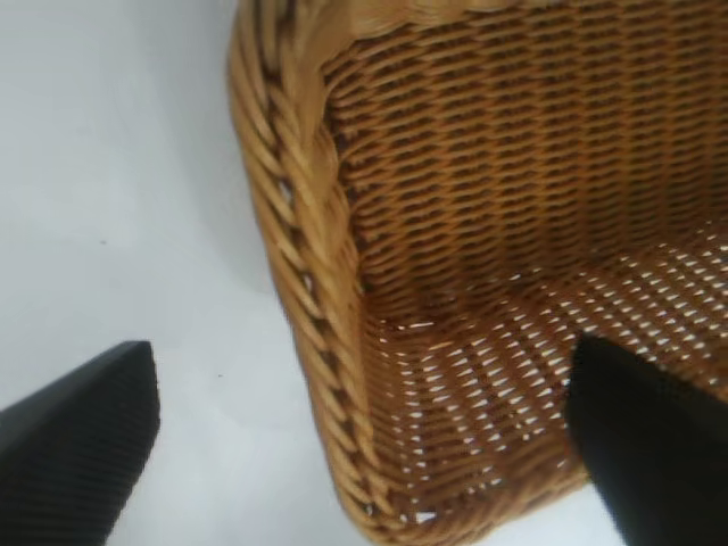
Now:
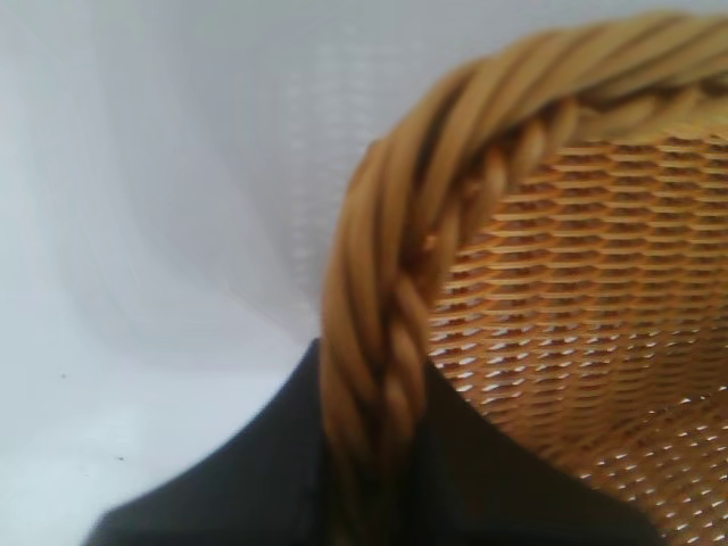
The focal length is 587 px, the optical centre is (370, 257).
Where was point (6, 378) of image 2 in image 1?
[17, 118]
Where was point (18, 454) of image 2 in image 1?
[10, 209]
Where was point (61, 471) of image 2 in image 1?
[50, 241]
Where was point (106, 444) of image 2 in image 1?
[102, 223]
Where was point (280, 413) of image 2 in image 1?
on the gripper
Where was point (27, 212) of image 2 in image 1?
out of view
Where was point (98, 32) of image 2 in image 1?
out of view
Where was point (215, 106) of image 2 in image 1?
out of view
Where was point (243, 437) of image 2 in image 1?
on the gripper
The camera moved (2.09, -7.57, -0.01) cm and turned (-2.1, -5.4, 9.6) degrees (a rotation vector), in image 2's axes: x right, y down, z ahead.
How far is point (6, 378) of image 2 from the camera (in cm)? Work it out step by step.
In image 1: (17, 118)
Lens distortion: small
Without the rotation = (17, 118) rotated by (2.1, 5.4, -9.6) degrees = (67, 157)
Disparity in y = 157 - 378 = -221 px
Pixels from centre = 157 - 257 = -100 px
Depth = (focal length × move down - pixels from centre × move ahead) / disparity = (587 × (-7.57) - (-100) × (-0.01)) / (-221) = (-4443.59 - 1) / (-221) = -4444.59 / (-221) = 20.1 cm
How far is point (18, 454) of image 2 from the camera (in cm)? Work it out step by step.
In image 1: (10, 209)
Lens distortion: small
Without the rotation = (10, 209) rotated by (2.1, 5.4, -9.6) degrees = (77, 244)
Disparity in y = 244 - 454 = -210 px
Pixels from centre = 244 - 257 = -13 px
Depth = (focal length × move down - pixels from centre × move ahead) / disparity = (587 × (-7.57) - (-13) × (-0.01)) / (-210) = (-4443.59 - 0.13) / (-210) = -4443.72 / (-210) = 21.2 cm
